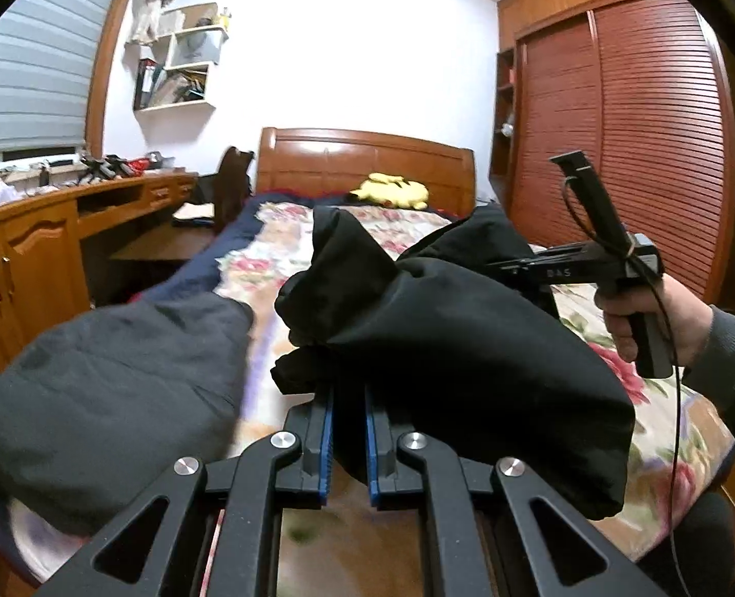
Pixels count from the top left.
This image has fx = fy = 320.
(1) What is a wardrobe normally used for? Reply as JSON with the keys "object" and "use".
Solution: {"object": "wardrobe", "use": "storing clothes"}
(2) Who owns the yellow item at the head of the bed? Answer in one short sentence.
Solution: I can't tell from the photo who owns it.
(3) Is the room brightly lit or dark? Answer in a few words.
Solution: Fairly brightly lit.
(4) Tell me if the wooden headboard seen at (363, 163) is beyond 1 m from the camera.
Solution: yep
